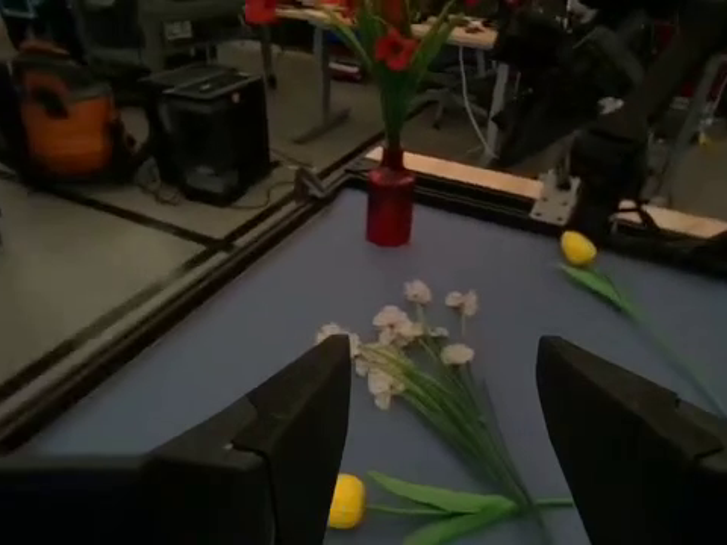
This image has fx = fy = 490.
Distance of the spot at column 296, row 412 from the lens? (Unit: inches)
Around 2.8 in

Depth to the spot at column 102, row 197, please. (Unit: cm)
Around 255.3 cm

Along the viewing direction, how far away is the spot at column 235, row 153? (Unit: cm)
Around 247.7 cm

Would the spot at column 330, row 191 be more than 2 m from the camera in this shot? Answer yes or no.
No

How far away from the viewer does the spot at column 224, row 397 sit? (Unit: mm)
Around 430 mm

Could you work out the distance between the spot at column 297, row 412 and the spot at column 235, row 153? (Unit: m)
Around 2.556 m

